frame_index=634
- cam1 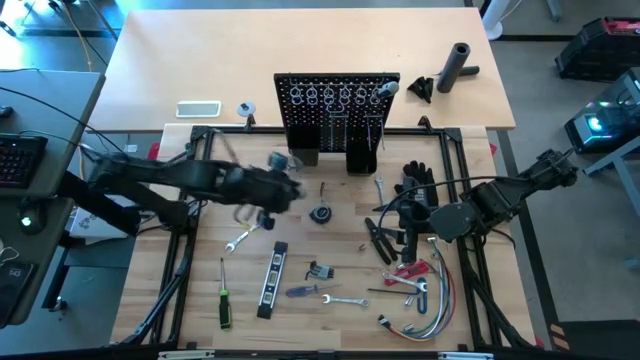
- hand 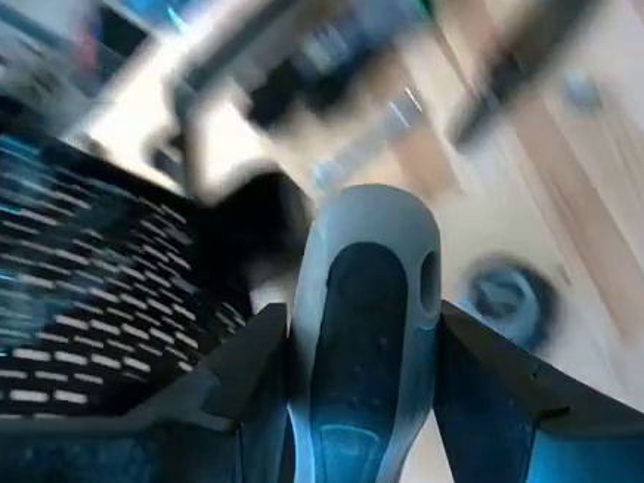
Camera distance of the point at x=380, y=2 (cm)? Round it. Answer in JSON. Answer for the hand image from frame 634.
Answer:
{"estimate_cm": 48}
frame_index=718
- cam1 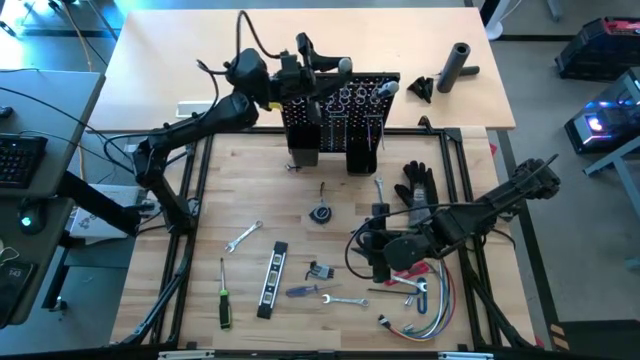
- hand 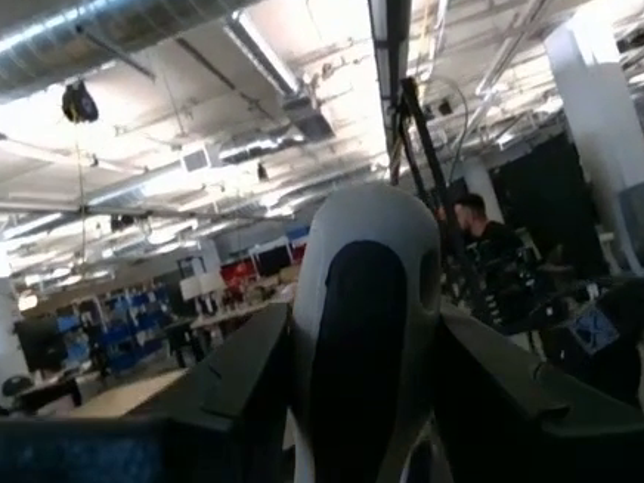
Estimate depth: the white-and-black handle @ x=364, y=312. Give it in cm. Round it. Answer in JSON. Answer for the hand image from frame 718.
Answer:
{"estimate_cm": 8}
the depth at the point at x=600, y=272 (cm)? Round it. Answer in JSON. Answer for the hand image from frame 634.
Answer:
{"estimate_cm": 32}
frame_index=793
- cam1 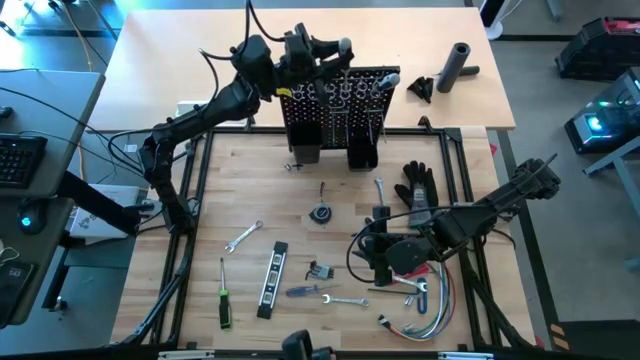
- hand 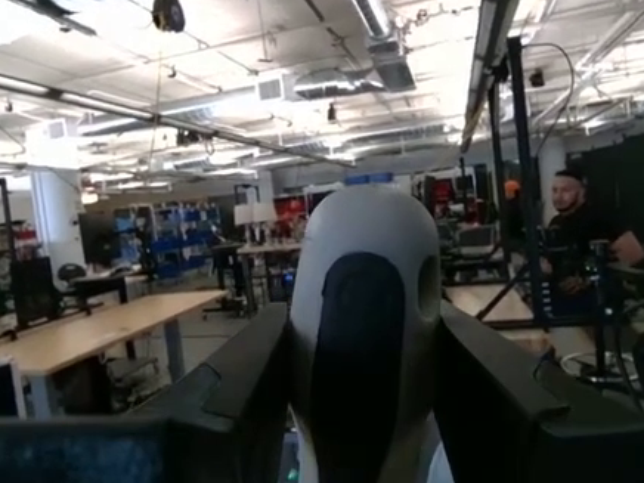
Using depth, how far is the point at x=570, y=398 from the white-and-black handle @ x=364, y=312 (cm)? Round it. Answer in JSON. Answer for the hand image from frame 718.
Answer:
{"estimate_cm": 3}
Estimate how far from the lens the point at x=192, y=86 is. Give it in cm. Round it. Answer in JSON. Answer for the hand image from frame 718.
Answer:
{"estimate_cm": 434}
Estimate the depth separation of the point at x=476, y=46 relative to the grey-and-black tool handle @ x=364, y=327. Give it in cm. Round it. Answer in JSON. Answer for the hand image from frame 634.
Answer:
{"estimate_cm": 35}
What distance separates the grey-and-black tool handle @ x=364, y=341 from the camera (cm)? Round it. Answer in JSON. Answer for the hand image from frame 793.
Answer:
{"estimate_cm": 8}
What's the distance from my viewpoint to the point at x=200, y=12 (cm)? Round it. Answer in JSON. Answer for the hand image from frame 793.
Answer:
{"estimate_cm": 399}
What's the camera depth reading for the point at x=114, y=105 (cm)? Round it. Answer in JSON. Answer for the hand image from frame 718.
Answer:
{"estimate_cm": 417}
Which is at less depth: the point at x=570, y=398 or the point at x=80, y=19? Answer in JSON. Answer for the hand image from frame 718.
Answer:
{"estimate": "point at x=570, y=398"}
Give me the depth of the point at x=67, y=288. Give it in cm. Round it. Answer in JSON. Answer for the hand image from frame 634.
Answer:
{"estimate_cm": 33}
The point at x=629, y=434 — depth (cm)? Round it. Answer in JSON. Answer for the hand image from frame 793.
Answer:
{"estimate_cm": 5}
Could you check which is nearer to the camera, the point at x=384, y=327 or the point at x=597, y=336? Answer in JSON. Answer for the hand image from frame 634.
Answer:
{"estimate": "point at x=384, y=327"}
